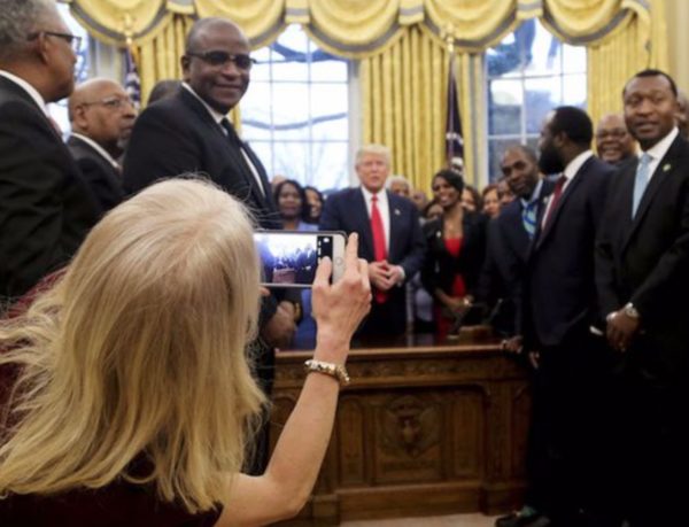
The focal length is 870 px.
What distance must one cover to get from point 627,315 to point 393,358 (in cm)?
117

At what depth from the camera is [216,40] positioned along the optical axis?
2.48m

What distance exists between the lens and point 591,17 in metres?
7.67

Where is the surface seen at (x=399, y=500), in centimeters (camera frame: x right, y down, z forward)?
(25, 109, 402)

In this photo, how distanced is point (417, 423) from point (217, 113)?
2.05m

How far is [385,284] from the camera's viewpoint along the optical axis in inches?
174

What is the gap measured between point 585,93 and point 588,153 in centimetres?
478

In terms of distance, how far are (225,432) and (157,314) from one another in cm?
19

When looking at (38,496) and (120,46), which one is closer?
(38,496)

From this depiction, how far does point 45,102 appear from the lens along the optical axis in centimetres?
210

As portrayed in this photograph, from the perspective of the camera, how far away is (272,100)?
830 centimetres

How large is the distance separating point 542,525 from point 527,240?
1.30m

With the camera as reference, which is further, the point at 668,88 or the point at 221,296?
the point at 668,88

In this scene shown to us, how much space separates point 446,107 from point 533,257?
4.56 m

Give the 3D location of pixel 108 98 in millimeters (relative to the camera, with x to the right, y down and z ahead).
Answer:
(-858, -602, 3160)

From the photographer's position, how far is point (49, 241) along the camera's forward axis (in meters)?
1.82

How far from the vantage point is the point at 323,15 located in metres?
7.71

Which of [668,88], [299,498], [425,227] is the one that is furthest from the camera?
[425,227]

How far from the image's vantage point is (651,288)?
123 inches

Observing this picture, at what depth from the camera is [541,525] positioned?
3.70 m

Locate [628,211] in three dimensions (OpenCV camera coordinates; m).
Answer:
(1.09, -0.20, 3.34)

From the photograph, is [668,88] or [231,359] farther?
[668,88]

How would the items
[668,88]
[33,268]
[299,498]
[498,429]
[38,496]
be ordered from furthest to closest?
1. [498,429]
2. [668,88]
3. [33,268]
4. [299,498]
5. [38,496]
